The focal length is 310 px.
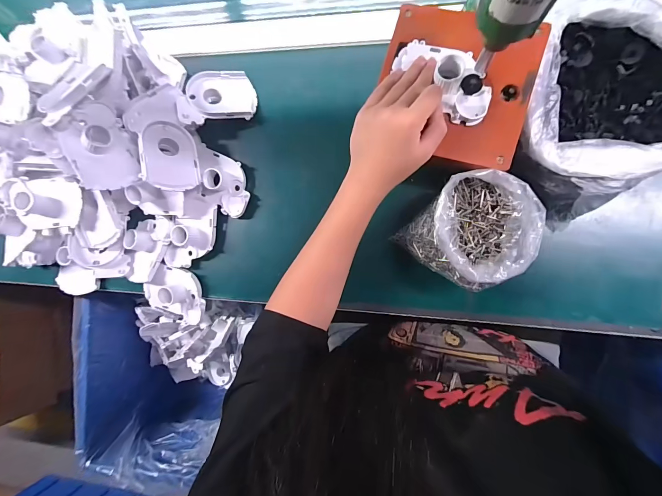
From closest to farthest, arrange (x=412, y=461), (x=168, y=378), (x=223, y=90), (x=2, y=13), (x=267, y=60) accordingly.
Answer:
(x=412, y=461) → (x=223, y=90) → (x=267, y=60) → (x=168, y=378) → (x=2, y=13)

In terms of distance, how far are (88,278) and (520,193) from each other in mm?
568

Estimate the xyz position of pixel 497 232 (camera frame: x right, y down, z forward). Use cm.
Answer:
(17.4, -1.6, 32.6)

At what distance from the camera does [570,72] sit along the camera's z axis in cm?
35.0

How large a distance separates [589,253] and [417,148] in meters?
0.237

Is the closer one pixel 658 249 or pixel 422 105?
pixel 422 105

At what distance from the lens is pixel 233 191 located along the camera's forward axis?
0.424 m

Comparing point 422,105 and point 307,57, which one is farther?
point 307,57

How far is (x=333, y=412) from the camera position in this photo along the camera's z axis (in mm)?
239

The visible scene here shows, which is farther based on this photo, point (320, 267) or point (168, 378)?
point (168, 378)

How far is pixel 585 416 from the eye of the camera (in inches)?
9.60

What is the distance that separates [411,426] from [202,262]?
33.9cm

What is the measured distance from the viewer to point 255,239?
42.9cm

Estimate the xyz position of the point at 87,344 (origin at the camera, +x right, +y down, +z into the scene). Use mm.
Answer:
(-503, 199, 645)

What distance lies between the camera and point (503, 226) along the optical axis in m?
0.327

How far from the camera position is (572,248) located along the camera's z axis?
14.02 inches

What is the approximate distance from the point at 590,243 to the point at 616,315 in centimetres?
8.5

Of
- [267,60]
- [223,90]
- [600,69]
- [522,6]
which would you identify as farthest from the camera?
[267,60]

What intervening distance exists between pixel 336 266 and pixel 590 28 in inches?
14.53

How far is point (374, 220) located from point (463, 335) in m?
0.188

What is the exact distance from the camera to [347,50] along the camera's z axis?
50.7cm

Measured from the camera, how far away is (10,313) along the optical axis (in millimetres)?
907

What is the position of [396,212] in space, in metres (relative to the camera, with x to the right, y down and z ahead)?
(0.082, -0.045, 0.389)
